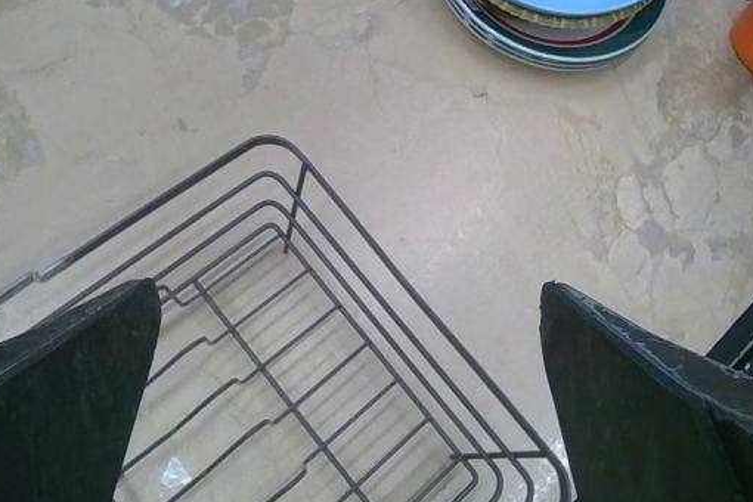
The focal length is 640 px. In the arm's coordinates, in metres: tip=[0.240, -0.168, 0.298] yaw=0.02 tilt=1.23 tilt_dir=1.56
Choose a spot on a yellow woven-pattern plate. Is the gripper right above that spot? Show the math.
Yellow woven-pattern plate: at (560, 22)
Going straight down, the gripper lands at: (313, 395)
Offset right in the picture ≈ 0.168 m
Offset up in the picture ≈ 0.262 m
Picture right, in the arm's axes = (cos(yaw), sin(yaw)) = (cos(0.02), sin(0.02)) = (1.000, 0.020)
Picture up, in the arm's axes = (-sin(yaw), cos(yaw)) = (-0.020, 1.000)
Move = offset right · picture right + offset up · picture up = 0.168 · (1.000, 0.020) + 0.262 · (-0.020, 1.000) = (0.163, 0.265) m
Target = tip + move = (0.240, -0.168) + (0.163, 0.265) = (0.403, 0.097) m
Length of the move = √(0.163² + 0.265²) = 0.311 m
Lined up (within 0.02 m)? 0.311 ≥ 0.02, so no
